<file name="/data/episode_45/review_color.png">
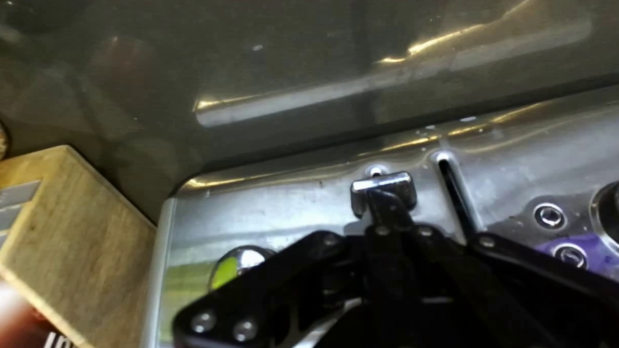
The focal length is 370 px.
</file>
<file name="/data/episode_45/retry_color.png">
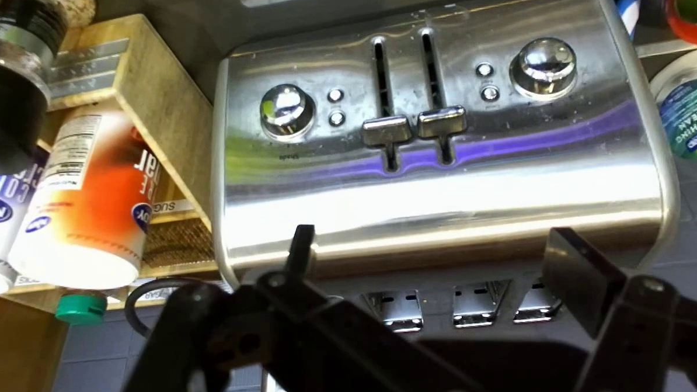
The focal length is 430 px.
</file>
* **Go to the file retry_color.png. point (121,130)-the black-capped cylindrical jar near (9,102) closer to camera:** the black-capped cylindrical jar near (9,102)
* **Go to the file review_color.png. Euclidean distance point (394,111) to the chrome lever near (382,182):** 2.7 inches
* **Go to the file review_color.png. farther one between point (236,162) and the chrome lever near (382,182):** point (236,162)
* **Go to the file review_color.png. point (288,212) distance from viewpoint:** 7.6 inches
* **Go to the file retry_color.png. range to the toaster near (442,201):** 10.1 inches
